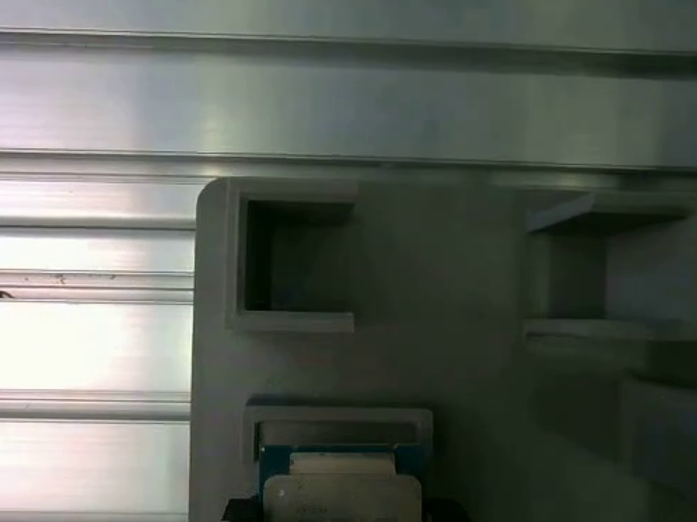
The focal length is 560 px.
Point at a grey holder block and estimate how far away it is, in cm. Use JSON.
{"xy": [619, 263], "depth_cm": 17.3}
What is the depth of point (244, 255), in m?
0.141
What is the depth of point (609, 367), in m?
0.182
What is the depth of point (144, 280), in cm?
18.5
